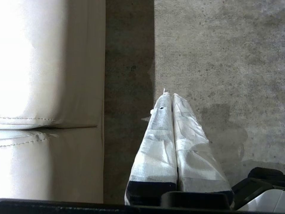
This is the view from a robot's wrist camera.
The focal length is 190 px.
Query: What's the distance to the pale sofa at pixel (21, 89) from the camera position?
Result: About 203 mm.
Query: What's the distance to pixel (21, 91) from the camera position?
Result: About 203 mm.
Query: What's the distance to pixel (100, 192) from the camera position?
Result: About 408 mm.
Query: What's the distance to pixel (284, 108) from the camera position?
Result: About 593 mm.
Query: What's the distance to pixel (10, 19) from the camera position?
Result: About 206 mm.
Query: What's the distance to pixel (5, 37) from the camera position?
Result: About 205 mm.
